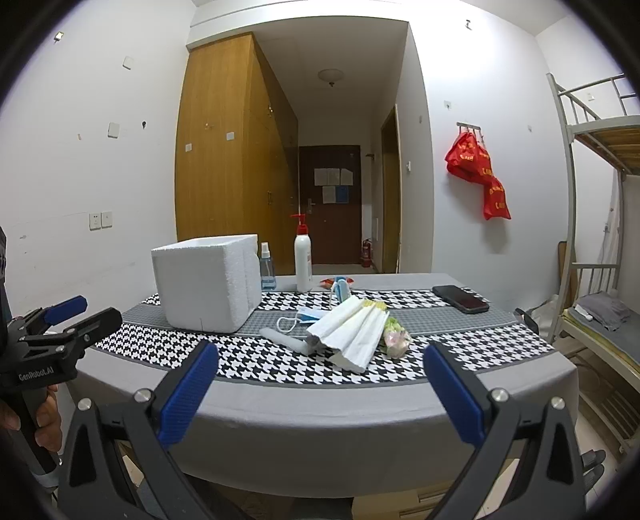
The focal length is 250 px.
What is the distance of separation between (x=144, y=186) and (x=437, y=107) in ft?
6.597

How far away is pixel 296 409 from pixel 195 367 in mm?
198

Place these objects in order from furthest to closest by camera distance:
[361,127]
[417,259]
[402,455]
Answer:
1. [361,127]
2. [417,259]
3. [402,455]

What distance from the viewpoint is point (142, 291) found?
4.158 feet

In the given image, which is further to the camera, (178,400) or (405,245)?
(405,245)

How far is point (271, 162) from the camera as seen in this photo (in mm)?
2279

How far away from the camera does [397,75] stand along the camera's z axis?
1.714 metres

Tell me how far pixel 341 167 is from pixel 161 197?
10.200 feet

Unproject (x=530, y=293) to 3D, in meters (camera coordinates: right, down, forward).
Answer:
(1.764, 0.182, 1.489)

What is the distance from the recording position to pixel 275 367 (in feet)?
1.068

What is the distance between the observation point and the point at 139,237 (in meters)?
1.242

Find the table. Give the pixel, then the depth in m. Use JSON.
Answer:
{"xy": [320, 432], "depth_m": 0.219}

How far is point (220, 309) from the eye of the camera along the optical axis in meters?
0.404

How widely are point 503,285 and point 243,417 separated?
76.81 inches

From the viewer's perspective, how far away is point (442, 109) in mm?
1229

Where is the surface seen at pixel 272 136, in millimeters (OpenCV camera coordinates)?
(-495, -1390, 2209)

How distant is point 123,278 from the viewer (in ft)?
3.597

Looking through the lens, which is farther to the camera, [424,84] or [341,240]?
[341,240]
